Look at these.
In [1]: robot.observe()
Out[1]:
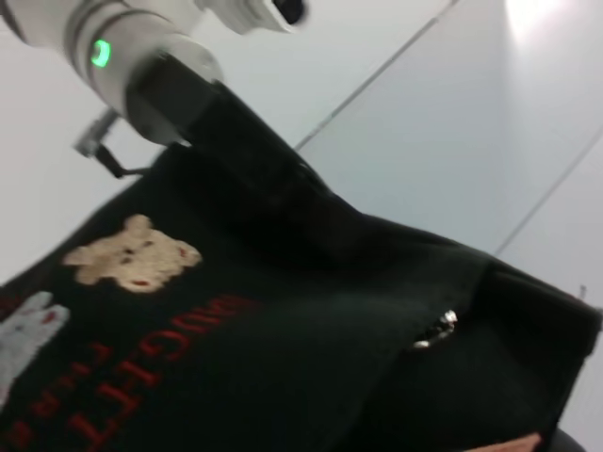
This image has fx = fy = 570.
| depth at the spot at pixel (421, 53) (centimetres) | 99.2 |
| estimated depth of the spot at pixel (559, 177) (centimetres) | 74.8 |
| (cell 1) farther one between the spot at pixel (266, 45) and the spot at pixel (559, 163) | spot at pixel (266, 45) |
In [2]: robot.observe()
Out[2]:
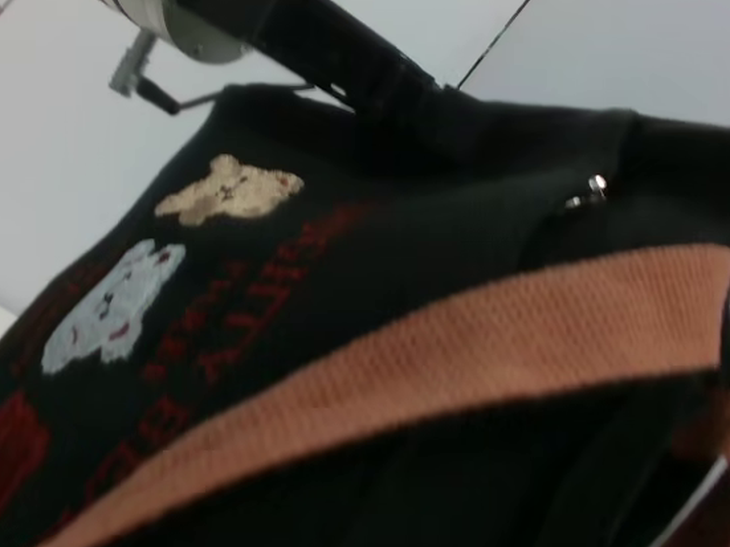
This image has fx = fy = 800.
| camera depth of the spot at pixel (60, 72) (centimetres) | 76.4 |
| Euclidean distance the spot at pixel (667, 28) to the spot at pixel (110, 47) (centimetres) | 53.9 |
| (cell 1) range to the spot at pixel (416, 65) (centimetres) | 97.9 |
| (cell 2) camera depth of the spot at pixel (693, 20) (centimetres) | 77.5 |
